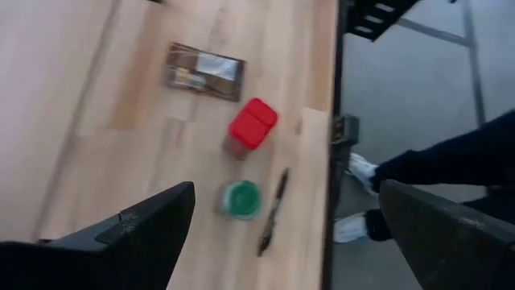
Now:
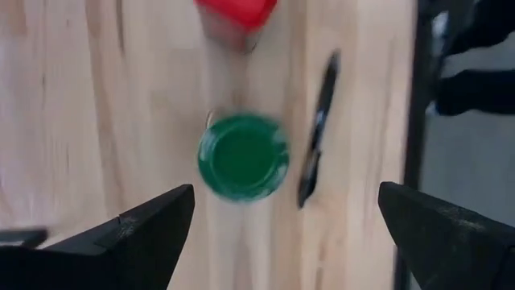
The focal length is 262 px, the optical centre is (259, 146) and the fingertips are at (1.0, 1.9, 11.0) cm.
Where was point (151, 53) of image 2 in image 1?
[192, 150]
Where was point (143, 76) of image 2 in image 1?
[184, 161]
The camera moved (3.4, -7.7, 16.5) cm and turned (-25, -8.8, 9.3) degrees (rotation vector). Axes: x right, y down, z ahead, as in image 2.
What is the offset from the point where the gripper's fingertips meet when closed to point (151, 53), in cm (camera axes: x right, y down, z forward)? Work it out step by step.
Match in image 1: (192, 150)
Lens distortion: small
With the camera's turn undone = (192, 150) rotated by (25, 8.8, -9.3) degrees = (222, 39)
Parallax in x = 222 - 151 = 71 px
Pixels from centre = 222 - 259 = -37 px
Depth = (focal length × move right - pixels from centre × move ahead) / parallax = (262 × 3.4 - (-37) × 16.5) / 71 = (890.8 - (-610.5)) / 71 = 1501.3 / 71 = 21.1 cm
Right of the camera ≈ -8.8 cm
Down from the camera ≈ -7.6 cm
Offset = (right, down, depth) - fingertips = (-8.8, -7.6, 21.1) - (1.0, 1.9, 11.0) = (-9.8, -9.5, 10.1) cm
If I closed now, would that point be between the fingertips? no
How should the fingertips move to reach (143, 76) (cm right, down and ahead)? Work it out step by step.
Match in image 1: (184, 161)
Lens distortion: small
With the camera's turn undone = (184, 161) rotated by (25, 8.8, -9.3) degrees = (217, 53)
Parallax in x = 217 - 143 = 74 px
Pixels from centre = 217 - 259 = -42 px
Depth = (focal length × move right - pixels from centre × move ahead) / parallax = (262 × 3.4 - (-42) × 16.5) / 74 = (890.8 - (-693)) / 74 = 1583.8 / 74 = 21.4 cm
Right of the camera = (x - centre x) × depth / focal length = (143 - 259) × 21.4 / 262 = -9.5 cm
Down from the camera = (y - centre y) × depth / focal length = (76 - 146) × 21.4 / 262 = -5.7 cm
Offset = (right, down, depth) - fingertips = (-9.5, -5.7, 21.4) - (1.0, 1.9, 11.0) = (-10.5, -7.6, 10.4) cm
If I closed now, would that point be between the fingertips? no
